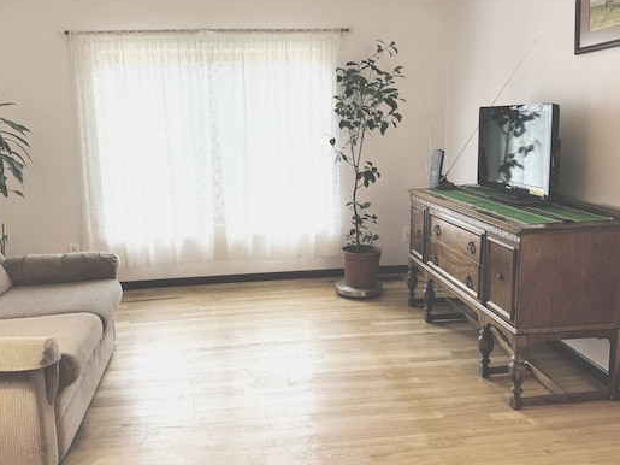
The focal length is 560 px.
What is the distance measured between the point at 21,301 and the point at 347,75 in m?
2.86

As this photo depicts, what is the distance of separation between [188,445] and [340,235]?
2.74m

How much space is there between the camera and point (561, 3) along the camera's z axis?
3.21 metres

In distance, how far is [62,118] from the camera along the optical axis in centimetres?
442

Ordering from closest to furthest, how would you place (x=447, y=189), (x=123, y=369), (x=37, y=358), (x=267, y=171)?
(x=37, y=358) < (x=123, y=369) < (x=447, y=189) < (x=267, y=171)

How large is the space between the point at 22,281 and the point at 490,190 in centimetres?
296

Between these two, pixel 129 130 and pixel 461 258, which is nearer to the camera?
pixel 461 258

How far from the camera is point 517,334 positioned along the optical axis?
8.83 feet

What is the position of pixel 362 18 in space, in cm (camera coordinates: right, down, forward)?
(44, -179, 467)

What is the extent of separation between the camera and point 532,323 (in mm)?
2698

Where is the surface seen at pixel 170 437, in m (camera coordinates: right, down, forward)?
(-0.63, 0.93, 2.54)

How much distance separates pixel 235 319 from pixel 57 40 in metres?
2.61

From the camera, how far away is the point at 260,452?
243 centimetres

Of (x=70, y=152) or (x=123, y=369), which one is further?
(x=70, y=152)

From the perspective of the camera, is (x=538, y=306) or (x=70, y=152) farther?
(x=70, y=152)

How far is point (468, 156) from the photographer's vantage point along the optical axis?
452 centimetres

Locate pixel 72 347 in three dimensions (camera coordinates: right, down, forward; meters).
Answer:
(-1.02, 0.49, 2.38)

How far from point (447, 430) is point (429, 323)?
1.38m

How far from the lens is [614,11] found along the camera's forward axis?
2778mm

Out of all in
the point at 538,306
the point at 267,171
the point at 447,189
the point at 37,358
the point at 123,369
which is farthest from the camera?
the point at 267,171

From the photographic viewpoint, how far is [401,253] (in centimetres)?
516

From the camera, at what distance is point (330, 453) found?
95.5 inches

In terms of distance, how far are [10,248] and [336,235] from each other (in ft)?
9.02
